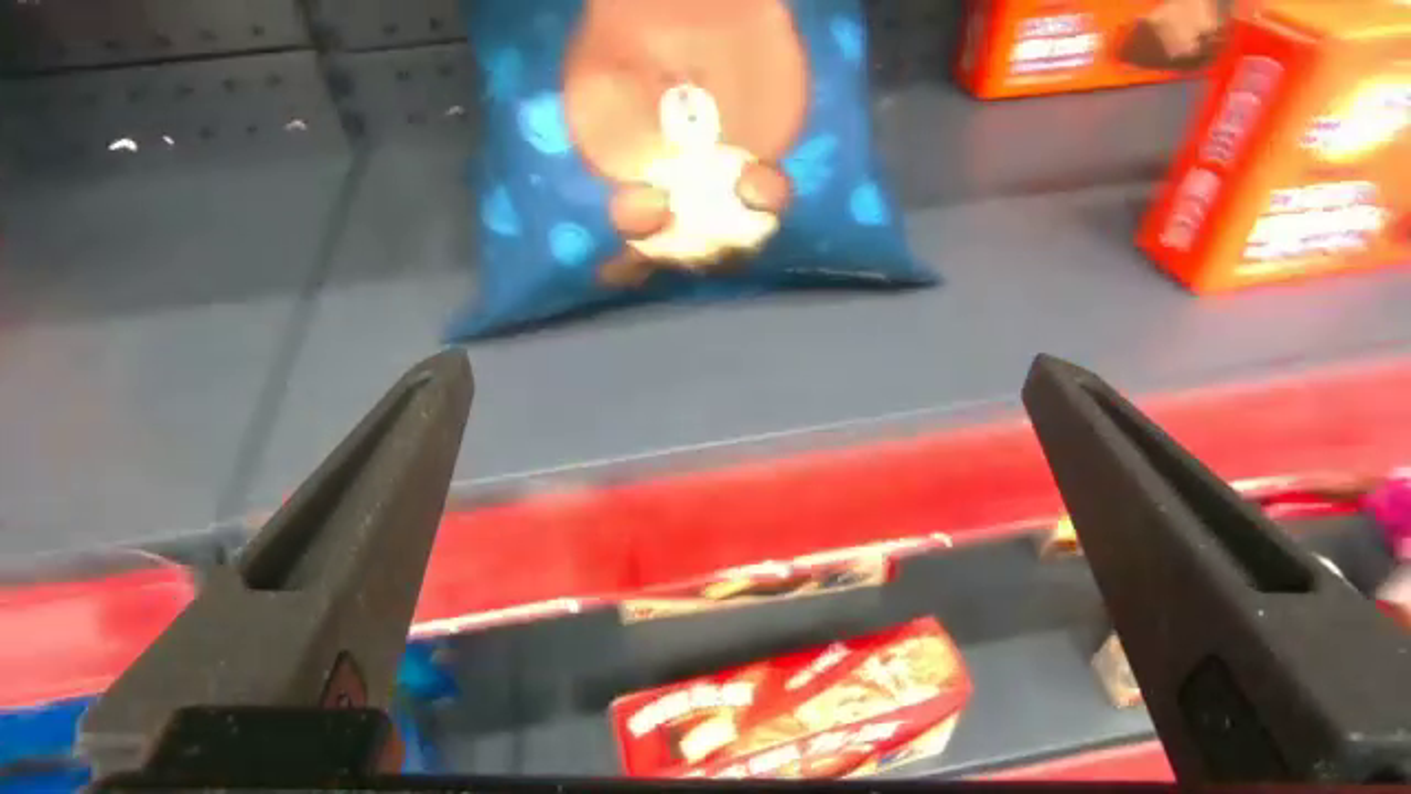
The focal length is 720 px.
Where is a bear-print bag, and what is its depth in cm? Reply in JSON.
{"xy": [677, 179], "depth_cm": 28.2}
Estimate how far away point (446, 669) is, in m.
0.630
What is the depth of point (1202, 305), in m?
0.303
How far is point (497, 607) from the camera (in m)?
0.256
